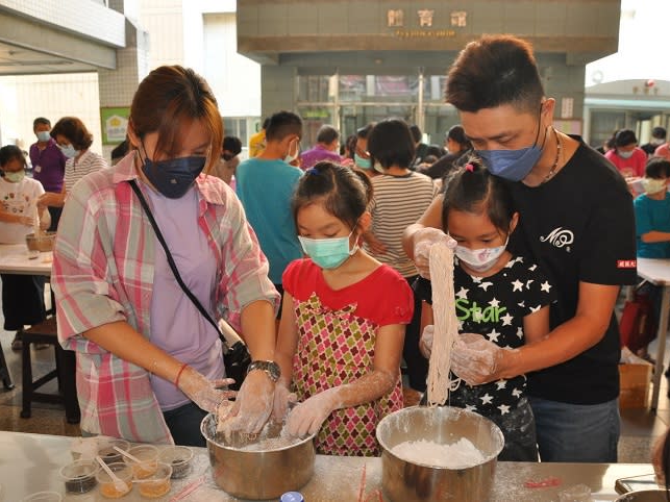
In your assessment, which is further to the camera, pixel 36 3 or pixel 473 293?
pixel 36 3

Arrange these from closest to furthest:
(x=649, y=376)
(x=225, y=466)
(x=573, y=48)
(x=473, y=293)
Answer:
(x=225, y=466) < (x=473, y=293) < (x=649, y=376) < (x=573, y=48)

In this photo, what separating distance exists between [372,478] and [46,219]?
4190 millimetres

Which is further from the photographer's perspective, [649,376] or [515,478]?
[649,376]

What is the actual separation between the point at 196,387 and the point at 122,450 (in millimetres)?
244

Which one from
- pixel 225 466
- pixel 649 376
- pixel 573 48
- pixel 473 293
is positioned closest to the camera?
pixel 225 466

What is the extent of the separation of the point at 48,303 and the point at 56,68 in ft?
29.1

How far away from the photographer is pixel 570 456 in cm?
160

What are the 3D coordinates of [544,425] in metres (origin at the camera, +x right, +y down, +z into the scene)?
(0.65, 0.54, 1.67)

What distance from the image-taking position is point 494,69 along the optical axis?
139 centimetres

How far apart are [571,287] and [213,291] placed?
109 centimetres

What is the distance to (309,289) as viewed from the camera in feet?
6.17

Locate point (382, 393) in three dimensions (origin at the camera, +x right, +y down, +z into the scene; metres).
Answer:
(0.15, 0.44, 1.66)

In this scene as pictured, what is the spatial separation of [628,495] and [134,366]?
1.26 metres

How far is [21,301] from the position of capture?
4.62m

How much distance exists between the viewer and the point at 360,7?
904 cm

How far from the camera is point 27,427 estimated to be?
3.61 meters

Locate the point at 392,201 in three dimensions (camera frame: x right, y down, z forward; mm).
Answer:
(384, -332, 3625)

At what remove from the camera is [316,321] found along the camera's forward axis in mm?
1809

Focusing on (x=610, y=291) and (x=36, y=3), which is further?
(x=36, y=3)

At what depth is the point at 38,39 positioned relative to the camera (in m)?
9.48

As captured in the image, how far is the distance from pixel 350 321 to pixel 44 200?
3.92 meters

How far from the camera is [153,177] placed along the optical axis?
1.54 metres
